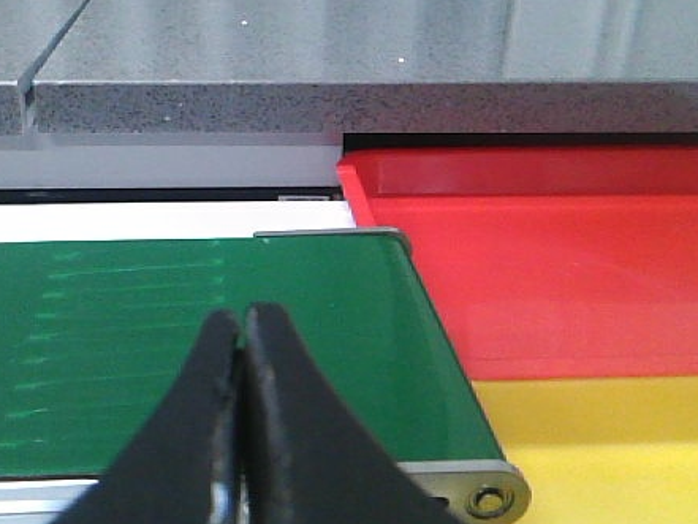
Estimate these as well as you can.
Prompt: Looking at the frame, which way is the yellow tray at column 637, row 463 from the red tray at column 570, row 262, up or down?
Response: Down

Prompt: Tell me if the yellow tray at column 637, row 463 is on the left or right side of the fingertips as seen in the image.
Response: Right

Prompt: Is the gripper located right or left of the red tray at column 570, row 262 in the camera view?
Response: Left

